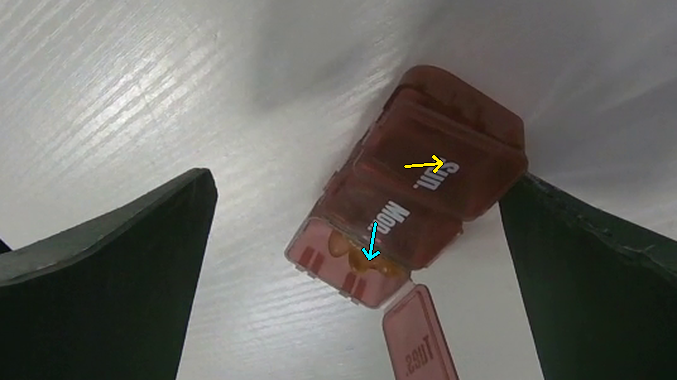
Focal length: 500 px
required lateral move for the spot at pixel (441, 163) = right
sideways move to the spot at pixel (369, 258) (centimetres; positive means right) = 0.4
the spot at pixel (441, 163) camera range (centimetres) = 12.4
